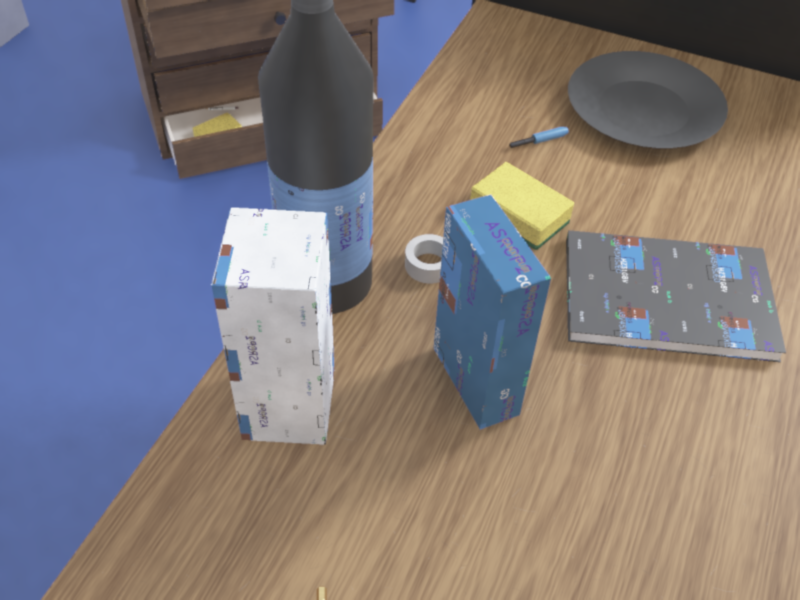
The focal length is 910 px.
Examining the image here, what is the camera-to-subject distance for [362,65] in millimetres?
681

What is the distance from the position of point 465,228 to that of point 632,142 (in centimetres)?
39.5

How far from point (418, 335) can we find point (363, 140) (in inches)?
7.93

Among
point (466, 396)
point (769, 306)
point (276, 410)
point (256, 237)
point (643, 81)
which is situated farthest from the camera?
point (643, 81)

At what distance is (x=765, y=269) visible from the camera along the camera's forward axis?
0.875 metres

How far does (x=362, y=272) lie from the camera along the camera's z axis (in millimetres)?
825

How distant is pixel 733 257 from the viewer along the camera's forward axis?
34.82 inches

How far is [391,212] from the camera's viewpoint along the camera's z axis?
0.934m

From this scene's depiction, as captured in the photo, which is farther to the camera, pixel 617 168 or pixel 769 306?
pixel 617 168

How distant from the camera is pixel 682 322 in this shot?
32.63 inches

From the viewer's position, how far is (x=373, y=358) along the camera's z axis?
2.660 feet

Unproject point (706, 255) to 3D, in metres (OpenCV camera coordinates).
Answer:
(0.299, -0.043, 0.885)

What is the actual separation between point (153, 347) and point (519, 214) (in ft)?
4.271

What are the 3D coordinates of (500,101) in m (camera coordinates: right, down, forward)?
(0.117, -0.232, 1.060)

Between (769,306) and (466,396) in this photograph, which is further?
(769,306)

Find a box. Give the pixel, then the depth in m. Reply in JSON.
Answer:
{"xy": [277, 323], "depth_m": 0.633}

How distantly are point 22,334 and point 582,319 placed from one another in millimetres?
1555

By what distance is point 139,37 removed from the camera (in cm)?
212.8
